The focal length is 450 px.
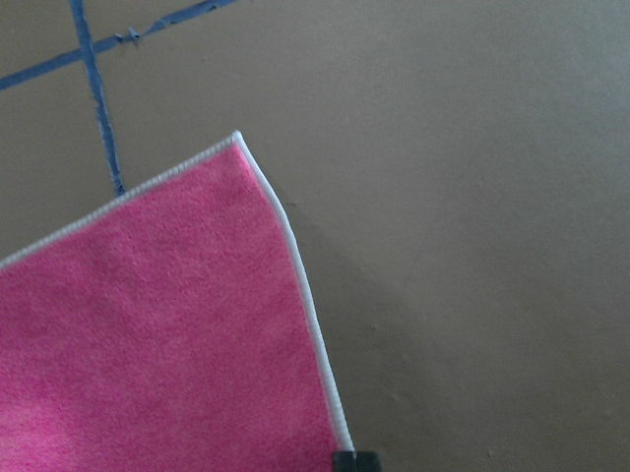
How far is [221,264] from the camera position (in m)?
0.280

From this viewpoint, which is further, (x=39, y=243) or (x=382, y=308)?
(x=39, y=243)

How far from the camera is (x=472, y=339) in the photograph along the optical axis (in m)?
0.263

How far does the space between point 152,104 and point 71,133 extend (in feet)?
0.201

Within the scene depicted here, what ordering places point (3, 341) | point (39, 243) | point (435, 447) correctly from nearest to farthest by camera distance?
point (435, 447)
point (3, 341)
point (39, 243)

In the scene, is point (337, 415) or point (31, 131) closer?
point (337, 415)

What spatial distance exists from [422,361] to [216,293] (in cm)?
12.8

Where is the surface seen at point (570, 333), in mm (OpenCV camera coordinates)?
(144, 57, 258)

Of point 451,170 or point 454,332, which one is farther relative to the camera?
point 451,170

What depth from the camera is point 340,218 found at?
28.8 centimetres

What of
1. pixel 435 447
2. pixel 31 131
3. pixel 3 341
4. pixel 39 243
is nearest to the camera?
pixel 435 447

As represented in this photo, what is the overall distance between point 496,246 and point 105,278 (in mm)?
240

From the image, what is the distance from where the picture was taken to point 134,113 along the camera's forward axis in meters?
0.321

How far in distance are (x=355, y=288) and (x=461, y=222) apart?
3.00 inches

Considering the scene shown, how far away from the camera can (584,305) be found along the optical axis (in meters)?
0.261

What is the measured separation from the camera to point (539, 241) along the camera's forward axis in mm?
272

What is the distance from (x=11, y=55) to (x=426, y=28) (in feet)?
1.015

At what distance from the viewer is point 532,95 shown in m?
0.293

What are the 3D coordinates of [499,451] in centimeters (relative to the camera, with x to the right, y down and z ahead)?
(10.0, 11.9, 24.8)

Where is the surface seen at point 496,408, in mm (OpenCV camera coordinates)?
(100, 97, 253)

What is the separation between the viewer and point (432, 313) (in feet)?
0.881

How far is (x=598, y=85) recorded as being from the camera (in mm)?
291

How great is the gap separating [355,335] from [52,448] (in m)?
0.186
